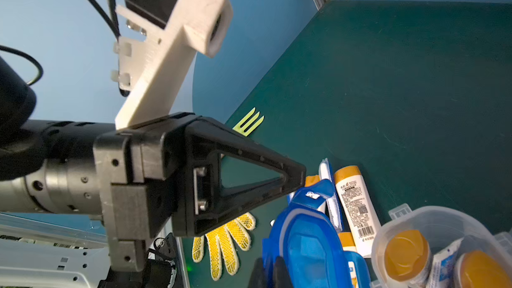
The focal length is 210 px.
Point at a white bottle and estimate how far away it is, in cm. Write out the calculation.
Position in the image: (363, 221)
Opposite edges: (346, 216), (373, 207)
Apparent span = sqrt((373 - 346)^2 + (216 - 207)^2) = 28 px
True span: about 3.8 cm
Depth = focal length * true span / apparent span = 210 * 3.8 / 28 = 28.5 cm
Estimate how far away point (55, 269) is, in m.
0.323
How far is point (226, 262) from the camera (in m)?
0.413
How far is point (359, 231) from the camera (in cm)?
28.2
